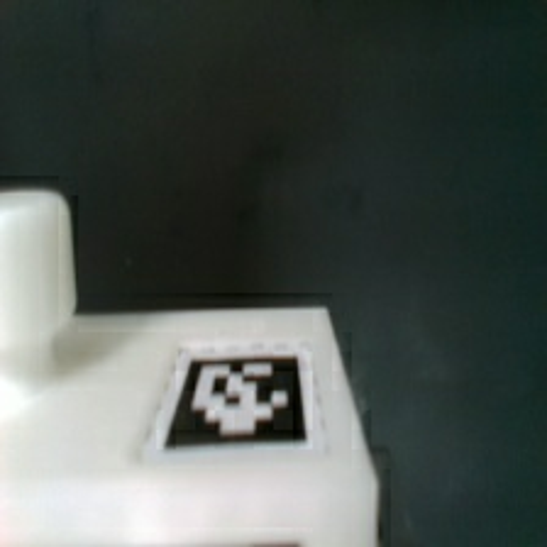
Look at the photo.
> How far does pixel [457, 472] lie from the point of view of this shot in mm? Leave out the unit.
147
> Find the depth of pixel [404, 269]. Use mm. Leave out the unit.
132
> Looking at this photo, what's the depth of pixel [499, 30] in mm? Leave out the unit.
119
> Say how far pixel [128, 147] is from pixel [499, 30]. Use mm. Leave out the unit.
117
> I'd like to know the distance between pixel [457, 472] and pixel [267, 115]. Use mm. Leave out the unit.
104
> What's the as-the-crow-flies distance from pixel [404, 269] to pixel [230, 220] in mm? Leave out the unit.
60
> Is the gap between the camera and pixel [267, 115] smaller than 200 mm? (Y/N)
Y.
